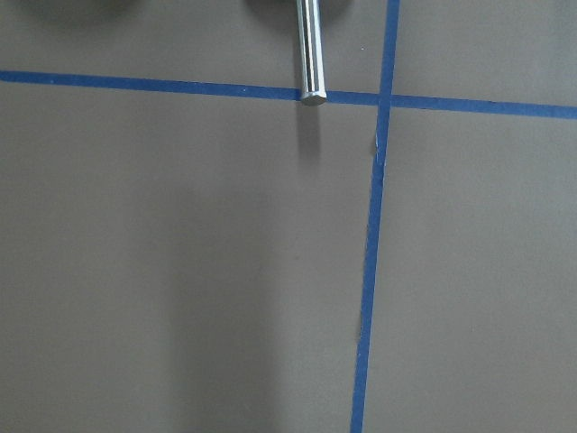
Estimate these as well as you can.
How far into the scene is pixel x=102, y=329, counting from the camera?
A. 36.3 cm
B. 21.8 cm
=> A
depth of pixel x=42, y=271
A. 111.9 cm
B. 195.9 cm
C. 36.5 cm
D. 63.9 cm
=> C
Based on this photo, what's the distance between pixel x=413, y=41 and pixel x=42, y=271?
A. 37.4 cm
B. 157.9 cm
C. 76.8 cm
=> A
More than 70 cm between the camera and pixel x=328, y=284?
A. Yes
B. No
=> B
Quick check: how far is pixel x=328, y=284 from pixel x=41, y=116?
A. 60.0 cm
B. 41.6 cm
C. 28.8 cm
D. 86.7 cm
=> C
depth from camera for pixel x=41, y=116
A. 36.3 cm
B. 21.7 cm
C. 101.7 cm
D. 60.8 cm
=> A
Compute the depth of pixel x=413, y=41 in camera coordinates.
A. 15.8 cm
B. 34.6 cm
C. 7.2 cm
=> B
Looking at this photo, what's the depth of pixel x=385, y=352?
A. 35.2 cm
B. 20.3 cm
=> A
